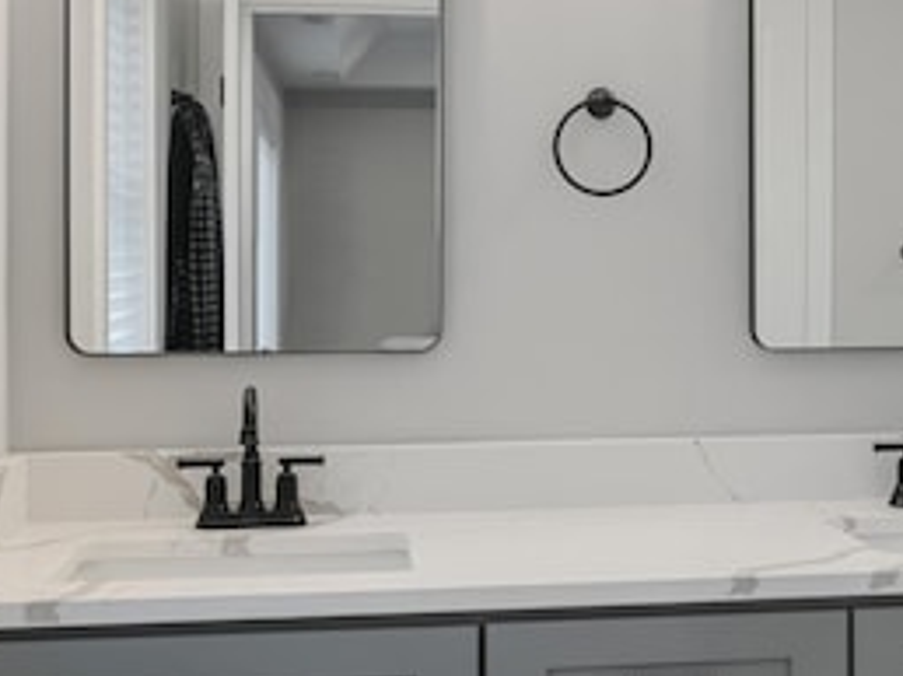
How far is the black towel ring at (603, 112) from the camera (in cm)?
237.9
